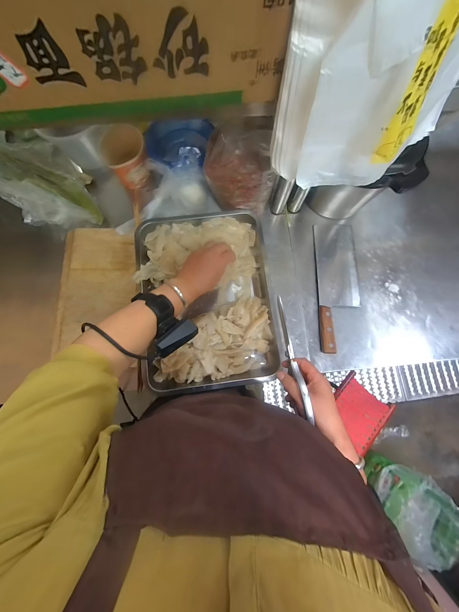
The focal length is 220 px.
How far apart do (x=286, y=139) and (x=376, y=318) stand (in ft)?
1.575

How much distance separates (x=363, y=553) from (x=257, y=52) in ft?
1.637

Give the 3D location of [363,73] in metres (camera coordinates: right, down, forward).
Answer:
(0.135, -0.234, 0.222)

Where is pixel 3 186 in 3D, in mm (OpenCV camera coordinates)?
(-561, -297, 548)

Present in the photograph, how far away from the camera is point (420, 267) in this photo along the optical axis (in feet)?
1.892

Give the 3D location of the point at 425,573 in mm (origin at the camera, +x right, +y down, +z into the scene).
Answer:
(788, 1075, 889)

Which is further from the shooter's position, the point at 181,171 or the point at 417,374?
the point at 417,374

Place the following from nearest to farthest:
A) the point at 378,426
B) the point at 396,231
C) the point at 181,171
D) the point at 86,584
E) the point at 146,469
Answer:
1. the point at 86,584
2. the point at 146,469
3. the point at 181,171
4. the point at 396,231
5. the point at 378,426

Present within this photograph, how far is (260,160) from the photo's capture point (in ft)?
1.363

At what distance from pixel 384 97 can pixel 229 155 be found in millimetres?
235

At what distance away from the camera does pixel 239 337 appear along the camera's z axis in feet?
1.594

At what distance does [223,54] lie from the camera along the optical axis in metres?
0.248

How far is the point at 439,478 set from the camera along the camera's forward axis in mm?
1213

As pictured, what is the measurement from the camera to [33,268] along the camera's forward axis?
2.399 ft

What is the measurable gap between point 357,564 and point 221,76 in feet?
1.631

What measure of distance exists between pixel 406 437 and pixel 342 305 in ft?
4.049

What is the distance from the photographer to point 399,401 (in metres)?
1.328

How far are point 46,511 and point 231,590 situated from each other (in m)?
0.129

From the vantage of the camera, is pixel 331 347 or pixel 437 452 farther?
pixel 437 452

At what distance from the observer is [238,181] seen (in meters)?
0.443

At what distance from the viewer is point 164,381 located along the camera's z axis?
483 mm

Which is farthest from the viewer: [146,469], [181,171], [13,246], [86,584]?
[13,246]

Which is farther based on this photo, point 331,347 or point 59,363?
point 331,347
